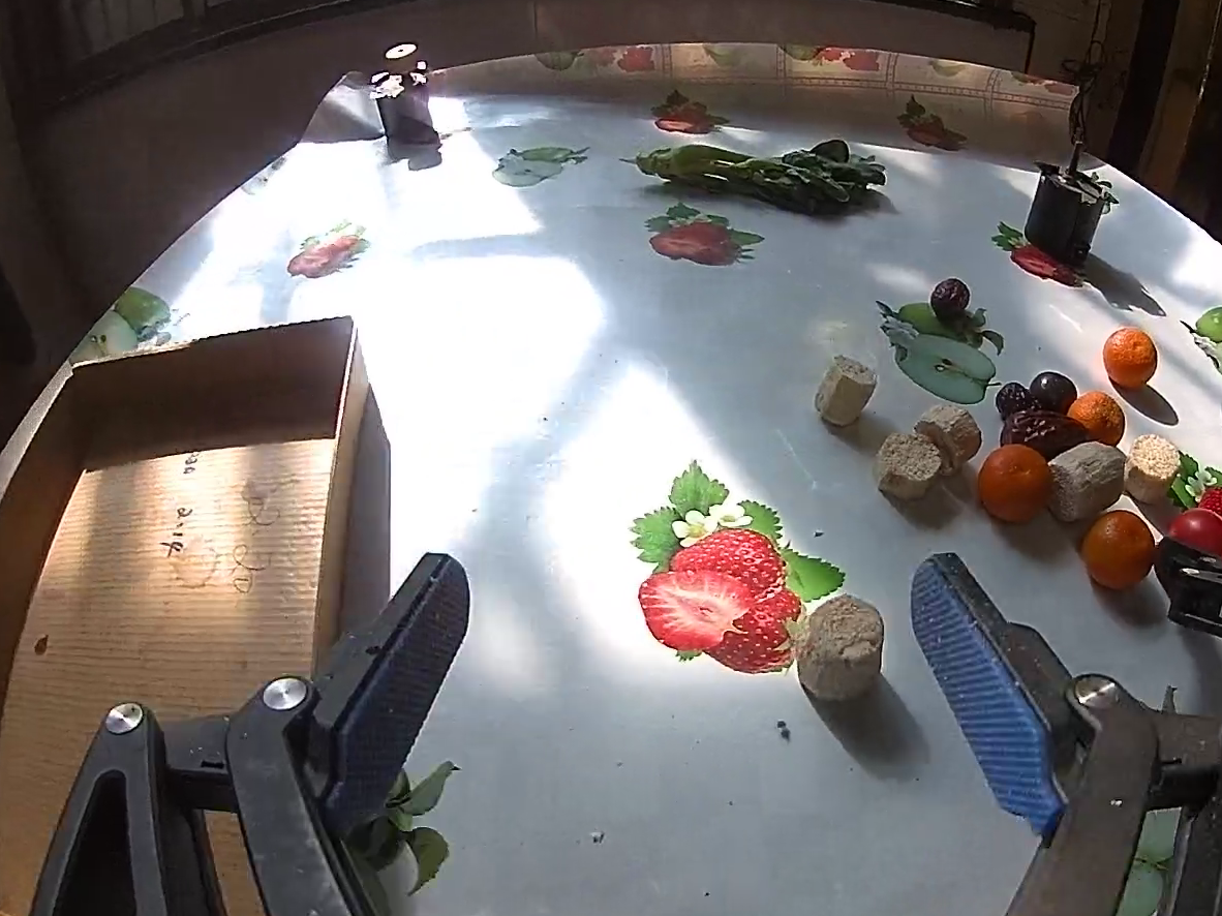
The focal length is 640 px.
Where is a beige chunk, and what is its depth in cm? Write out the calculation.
Location: (851, 382)
Opposite edges: (829, 423), (859, 362)
Apparent span = √((859 - 829)² + (423 - 362)²) = 68 px
Physical span ≈ 3.0 cm
Distance from the camera = focal length · physical span / apparent span = 640 · 3.0 / 68 = 28.2 cm
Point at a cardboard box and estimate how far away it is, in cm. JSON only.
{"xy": [167, 540], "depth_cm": 20.3}
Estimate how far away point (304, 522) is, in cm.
22.3
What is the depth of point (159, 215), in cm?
120.2
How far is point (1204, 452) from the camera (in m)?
0.271
